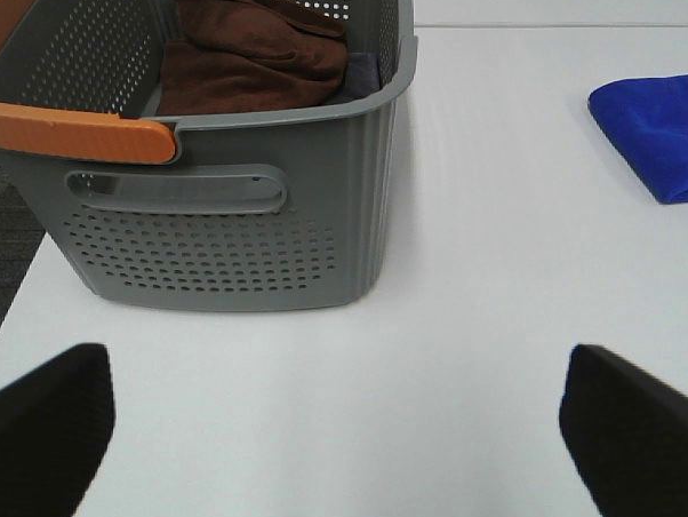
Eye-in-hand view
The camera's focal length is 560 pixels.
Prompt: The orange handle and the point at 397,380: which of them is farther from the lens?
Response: the point at 397,380

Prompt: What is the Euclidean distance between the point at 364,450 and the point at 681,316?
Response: approx. 271 millimetres

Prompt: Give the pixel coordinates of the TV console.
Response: This image doesn't seem to have a TV console in it.

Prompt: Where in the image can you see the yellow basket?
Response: I don't see a yellow basket.

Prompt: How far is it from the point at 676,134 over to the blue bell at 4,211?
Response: I don't see the blue bell anywhere in the frame.

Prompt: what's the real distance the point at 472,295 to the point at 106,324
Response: approx. 301 millimetres

